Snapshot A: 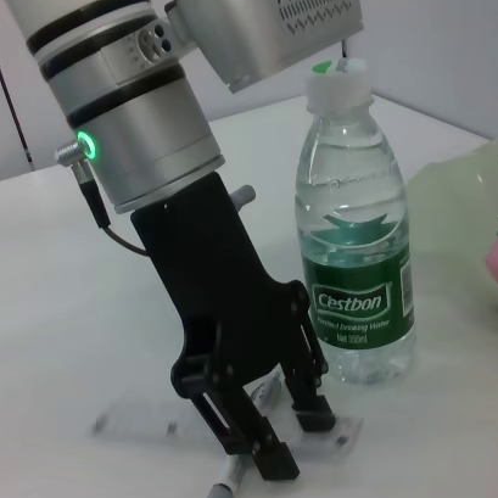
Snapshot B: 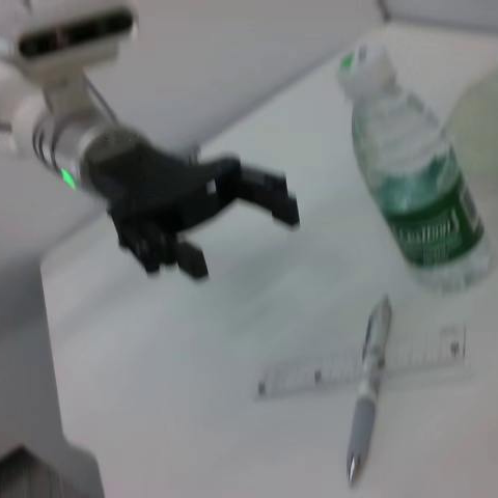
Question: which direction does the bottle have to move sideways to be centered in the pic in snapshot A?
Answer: Left

